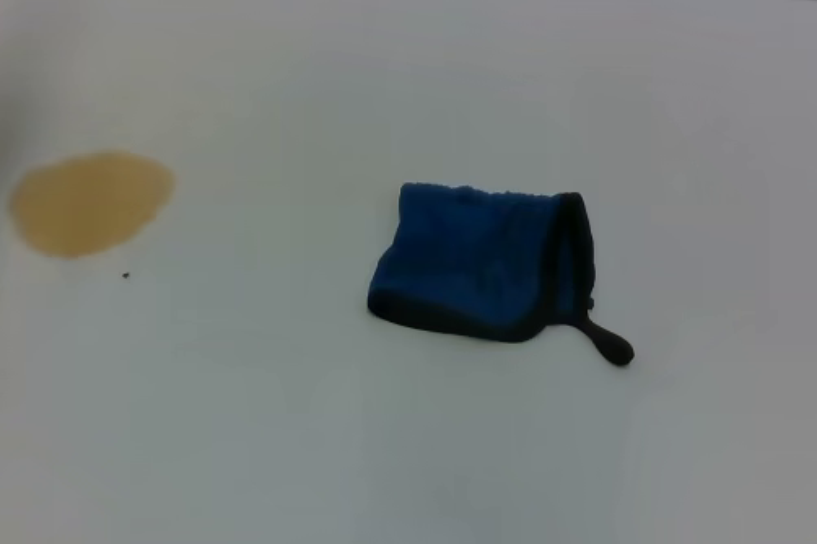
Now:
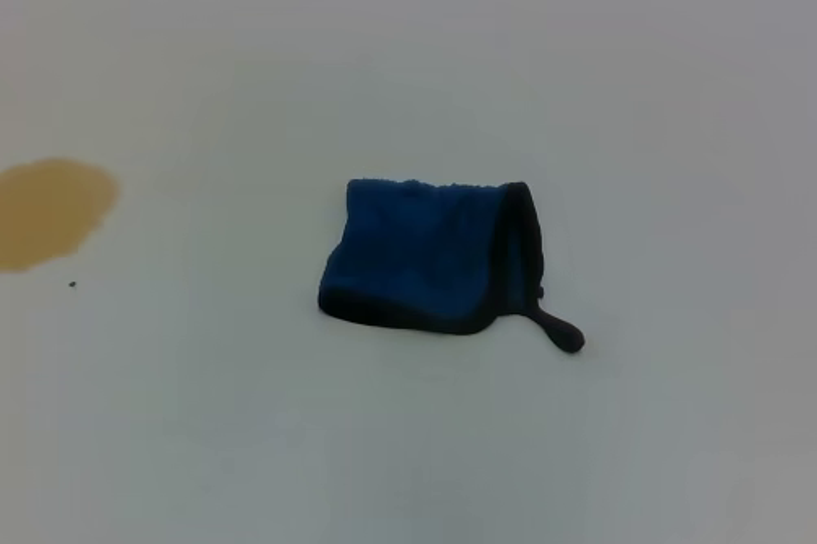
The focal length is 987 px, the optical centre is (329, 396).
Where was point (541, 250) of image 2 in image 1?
[592, 261]
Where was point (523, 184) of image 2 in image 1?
[577, 195]
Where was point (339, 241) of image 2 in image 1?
[390, 244]
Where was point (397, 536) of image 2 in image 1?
[437, 540]
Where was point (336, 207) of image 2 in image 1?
[387, 210]
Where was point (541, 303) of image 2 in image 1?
[590, 314]
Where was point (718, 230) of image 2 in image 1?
[774, 248]
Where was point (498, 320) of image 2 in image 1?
[547, 329]
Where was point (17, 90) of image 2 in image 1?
[79, 83]
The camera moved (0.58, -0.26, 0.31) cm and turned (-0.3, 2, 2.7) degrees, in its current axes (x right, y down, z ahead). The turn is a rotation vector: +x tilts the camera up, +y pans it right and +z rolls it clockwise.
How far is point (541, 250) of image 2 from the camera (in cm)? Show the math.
Same point in image 1: (592, 261)
Lens distortion: small
Corrected for the turn = (592, 261) rotated by (0.3, -2, -2.7) degrees = (549, 246)
Disparity in x = 549 − 541 = 8 px, too small to triangulate
Estimated depth ≈ 60.1 cm
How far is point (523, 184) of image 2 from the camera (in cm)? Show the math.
Same point in image 1: (577, 195)
Lens distortion: small
Corrected for the turn = (577, 195) rotated by (0.3, -2, -2.7) degrees = (531, 181)
Disparity in x = 531 − 523 = 8 px, too small to triangulate
Estimated depth ≈ 61.7 cm
